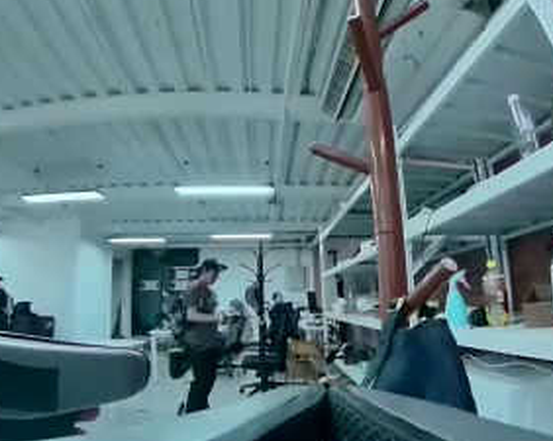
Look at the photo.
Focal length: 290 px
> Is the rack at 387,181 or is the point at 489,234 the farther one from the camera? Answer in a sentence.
Between the rack at 387,181 and the point at 489,234, the object deeper in the scene is the point at 489,234.
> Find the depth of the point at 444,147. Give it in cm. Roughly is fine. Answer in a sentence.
In camera coordinates, the point at 444,147 has a depth of 128 cm.
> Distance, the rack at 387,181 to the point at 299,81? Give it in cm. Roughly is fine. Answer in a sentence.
distance from the rack at 387,181 to the point at 299,81 is roughly 226 cm
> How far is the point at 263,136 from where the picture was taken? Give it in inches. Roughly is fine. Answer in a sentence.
In this image, the depth of the point at 263,136 is roughly 124 in.
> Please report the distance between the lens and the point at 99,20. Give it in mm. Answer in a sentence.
The point at 99,20 has a depth from the camera of 1665 mm.
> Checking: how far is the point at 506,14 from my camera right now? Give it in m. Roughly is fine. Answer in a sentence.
Measured from the camera, the point at 506,14 is 0.55 m away.
